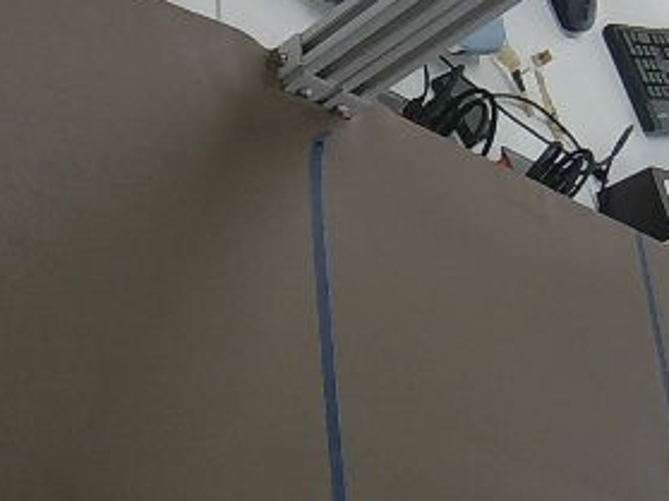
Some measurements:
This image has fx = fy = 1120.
Tell me how far into the scene pixel (157,168) sits, measured from the camera. Roughly is fine.
0.63m
Looking at this photo, what's the depth of pixel (639,75)? Roughly is fine.
1.37m
Estimate the distance between the camera and pixel (121,377). Roughly is fine.
0.56m
Which is farther away in this picture, pixel (3,336) or pixel (279,180)?
pixel (279,180)
How far from the camera would you say pixel (300,332) is? Roughly is fine.
0.66m
Can you tell how far pixel (435,427) is from the camera? Roughly is fine.
0.71m
